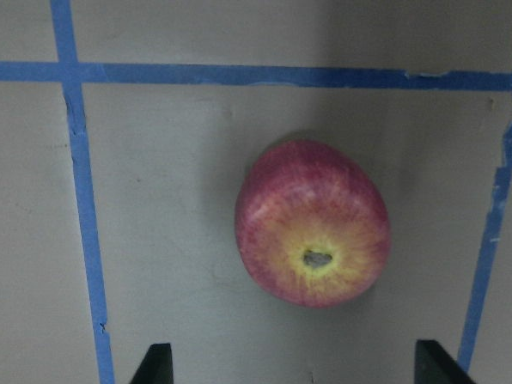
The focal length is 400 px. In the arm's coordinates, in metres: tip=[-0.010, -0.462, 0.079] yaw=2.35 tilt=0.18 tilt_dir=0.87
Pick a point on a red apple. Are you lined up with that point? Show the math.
Red apple: pixel (312, 223)
Spot straight below the gripper: (278, 262)
Error right in the picture: about 0.011 m
Error up in the picture: about 0.047 m
Picture right, in the arm's axes = (cos(yaw), sin(yaw)) = (cos(2.35), sin(2.35)) = (-0.703, 0.711)
Picture up, in the arm's axes = (-sin(yaw), cos(yaw)) = (-0.711, -0.703)
Move = error right * picture right + error up * picture up = 0.011 * (-0.703, 0.711) + 0.047 * (-0.711, -0.703) = (-0.041, -0.025) m
Goal = tip + move = (-0.010, -0.462) + (-0.041, -0.025) = (-0.051, -0.487) m
Distance to move = sqrt((-0.041)^2 + (-0.025)^2) = 0.048 m
Lined up (within 0.02 m)? 0.048 >= 0.02, so no
